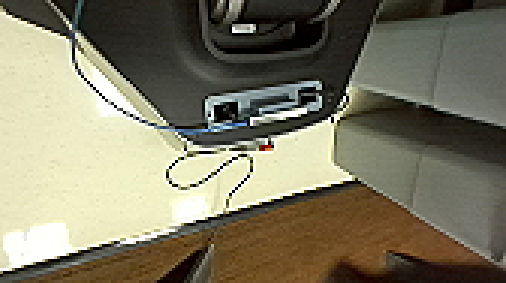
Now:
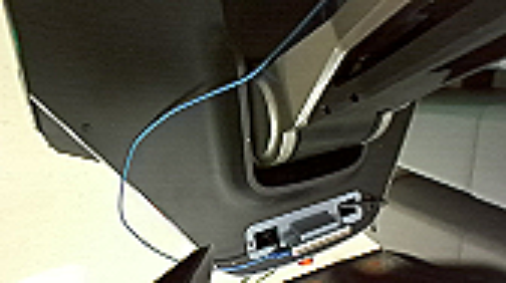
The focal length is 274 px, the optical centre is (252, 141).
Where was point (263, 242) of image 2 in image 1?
[222, 116]
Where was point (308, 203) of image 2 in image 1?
[269, 83]
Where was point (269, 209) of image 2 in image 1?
[228, 81]
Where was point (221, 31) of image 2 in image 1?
out of view
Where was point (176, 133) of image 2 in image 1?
out of view
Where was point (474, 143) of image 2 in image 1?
[439, 54]
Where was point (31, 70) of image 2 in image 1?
out of view
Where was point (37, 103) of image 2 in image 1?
out of view
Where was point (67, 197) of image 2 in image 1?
[34, 97]
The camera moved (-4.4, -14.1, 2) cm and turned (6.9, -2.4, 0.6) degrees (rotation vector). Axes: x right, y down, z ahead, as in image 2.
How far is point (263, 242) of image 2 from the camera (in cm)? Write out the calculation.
Same point in image 1: (222, 116)
Lens distortion: small
Corrected for the turn = (222, 116) rotated by (-6.9, 2.4, -0.6) degrees = (234, 149)
Parallax in y = 149 − 242 = -93 px
Pixels from centre = 149 − 141 = 8 px
Depth = (focal length × move down − pixels from centre × move ahead) / parallax = (274 × (-14.1) − 8 × 2) / (-93) = (-3863.4 − 16) / (-93) = -3879.4 / (-93) = 41.7 cm
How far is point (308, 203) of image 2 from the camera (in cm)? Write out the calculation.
Same point in image 1: (269, 83)
Lens distortion: small
Corrected for the turn = (269, 83) rotated by (-6.9, 2.4, -0.6) degrees = (280, 116)
Parallax in y = 116 − 203 = -87 px
Pixels from centre = 116 − 141 = -25 px
Depth = (focal length × move down − pixels from centre × move ahead) / parallax = (274 × (-14.1) − (-25) × 2) / (-87) = (-3863.4 − (-50)) / (-87) = -3813.4 / (-87) = 43.8 cm
